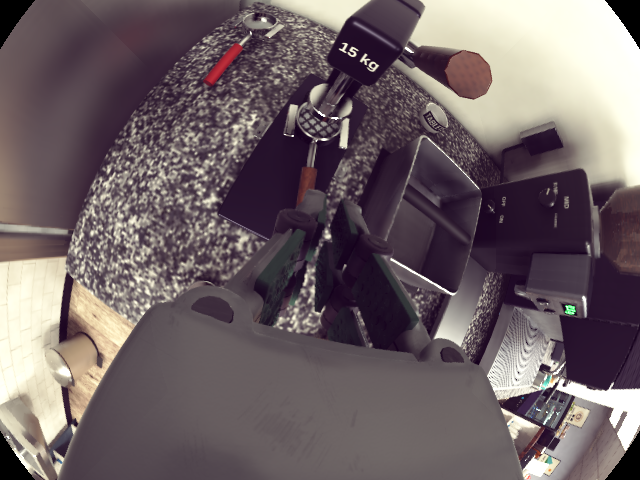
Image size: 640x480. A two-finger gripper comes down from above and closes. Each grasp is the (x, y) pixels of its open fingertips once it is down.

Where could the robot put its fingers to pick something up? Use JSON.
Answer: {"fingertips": [[231, 41], [256, 47]]}

